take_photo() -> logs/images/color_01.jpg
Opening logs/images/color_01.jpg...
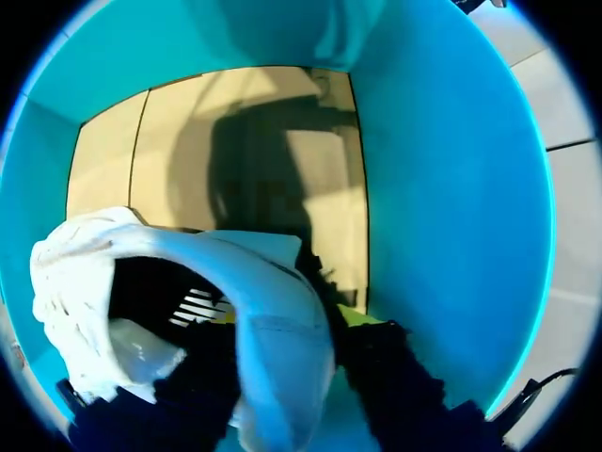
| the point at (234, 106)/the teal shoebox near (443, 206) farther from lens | The point at (234, 106). |
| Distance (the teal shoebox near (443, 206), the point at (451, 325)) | 5.6 centimeters. |
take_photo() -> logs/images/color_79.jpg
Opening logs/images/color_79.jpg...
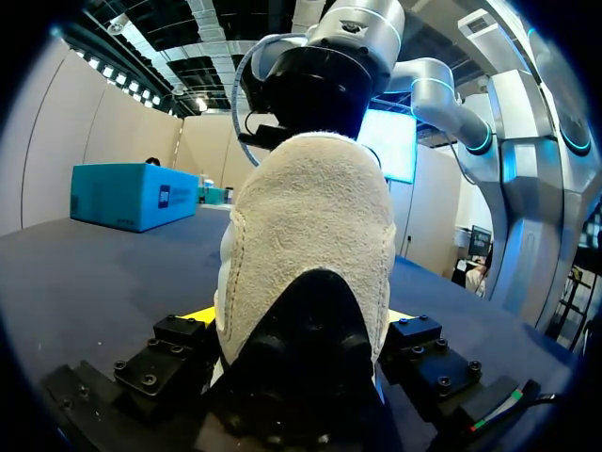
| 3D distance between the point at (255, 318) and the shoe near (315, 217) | 4.5 centimeters. |
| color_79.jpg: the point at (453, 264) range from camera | 223.2 centimeters. |
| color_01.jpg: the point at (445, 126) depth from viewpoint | 6.3 centimeters. |
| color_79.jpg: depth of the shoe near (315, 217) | 7.6 centimeters. |
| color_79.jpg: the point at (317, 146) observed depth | 7.8 centimeters. |
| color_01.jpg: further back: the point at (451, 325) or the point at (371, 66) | The point at (371, 66). |
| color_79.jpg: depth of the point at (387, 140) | 149.3 centimeters. |
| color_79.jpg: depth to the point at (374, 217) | 8.0 centimeters. |
